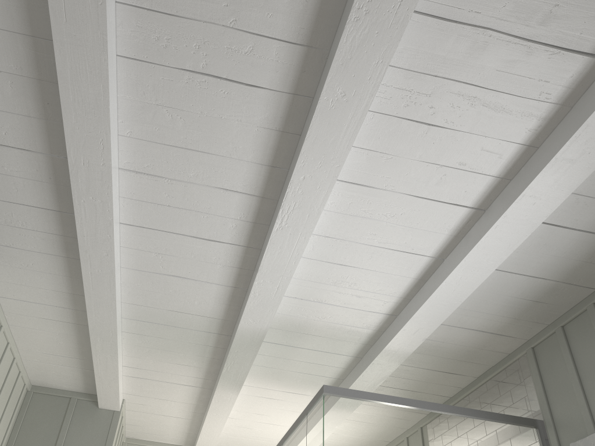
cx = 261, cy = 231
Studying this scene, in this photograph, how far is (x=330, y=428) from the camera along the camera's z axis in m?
2.51

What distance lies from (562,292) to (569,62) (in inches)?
53.9

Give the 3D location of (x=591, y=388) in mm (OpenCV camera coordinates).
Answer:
(1575, 752, 2455)

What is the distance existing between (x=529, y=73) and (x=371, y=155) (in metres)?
0.59

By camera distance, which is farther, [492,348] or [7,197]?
[492,348]

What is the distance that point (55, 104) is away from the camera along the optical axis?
1904 mm

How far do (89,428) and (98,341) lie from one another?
1.25 metres

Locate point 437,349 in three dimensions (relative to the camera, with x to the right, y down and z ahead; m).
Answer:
(1.06, 0.72, 3.11)

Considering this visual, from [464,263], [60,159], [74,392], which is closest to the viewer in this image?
[60,159]

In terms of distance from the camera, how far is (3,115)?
77.3 inches

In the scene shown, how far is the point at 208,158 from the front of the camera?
2.05 metres

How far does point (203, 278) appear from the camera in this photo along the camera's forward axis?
8.93ft

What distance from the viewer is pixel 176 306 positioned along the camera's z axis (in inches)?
117

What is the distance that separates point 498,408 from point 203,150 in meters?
2.44

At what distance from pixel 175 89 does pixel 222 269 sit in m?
1.09

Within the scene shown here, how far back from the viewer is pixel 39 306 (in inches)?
122

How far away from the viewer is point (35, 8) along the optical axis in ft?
5.29

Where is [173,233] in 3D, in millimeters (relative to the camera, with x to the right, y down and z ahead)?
(-419, 13, 2444)

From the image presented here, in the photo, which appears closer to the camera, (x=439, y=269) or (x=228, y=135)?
(x=228, y=135)

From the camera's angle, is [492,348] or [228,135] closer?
[228,135]

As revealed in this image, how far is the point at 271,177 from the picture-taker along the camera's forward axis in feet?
6.89

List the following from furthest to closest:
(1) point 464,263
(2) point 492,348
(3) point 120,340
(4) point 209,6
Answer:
(3) point 120,340 → (2) point 492,348 → (1) point 464,263 → (4) point 209,6

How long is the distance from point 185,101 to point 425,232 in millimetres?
1197
